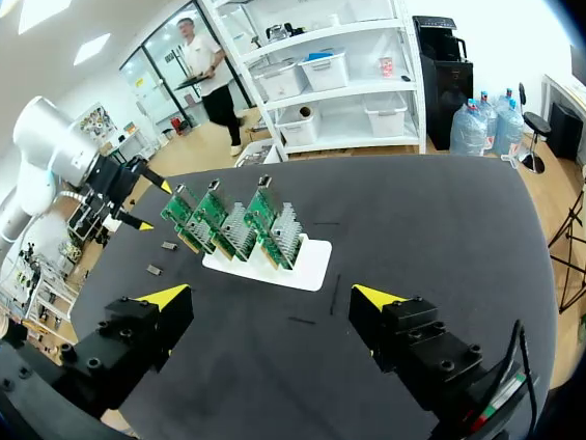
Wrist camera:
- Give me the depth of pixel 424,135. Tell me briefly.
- The range from the camera to pixel 424,135 is 123.8cm.
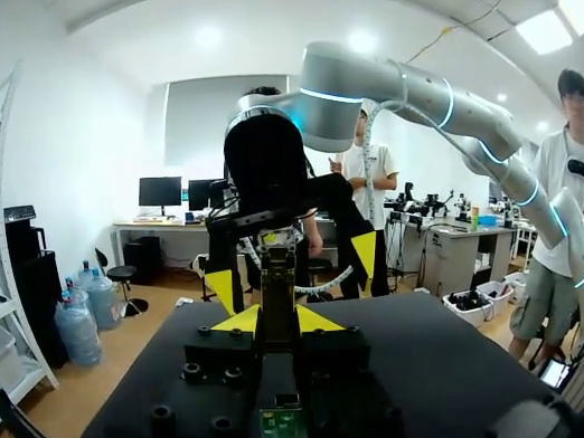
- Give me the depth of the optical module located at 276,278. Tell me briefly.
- The range from the camera to the optical module located at 276,278 is 9.3cm.
